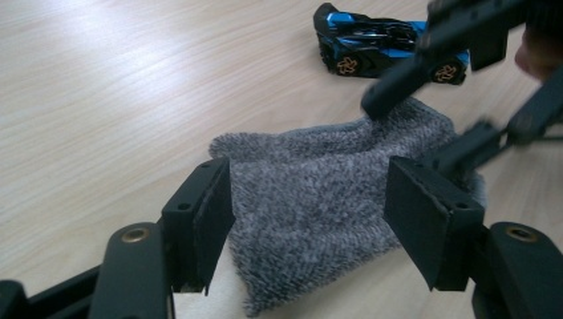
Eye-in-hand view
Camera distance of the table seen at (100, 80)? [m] 0.231 m.
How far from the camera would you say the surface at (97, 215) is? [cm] 16.2 cm.
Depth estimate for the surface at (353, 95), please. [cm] 24.4 cm.
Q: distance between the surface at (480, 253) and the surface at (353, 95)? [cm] 19.7 cm.
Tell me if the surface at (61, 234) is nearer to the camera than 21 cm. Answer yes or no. Yes.
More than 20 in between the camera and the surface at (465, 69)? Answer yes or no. No.
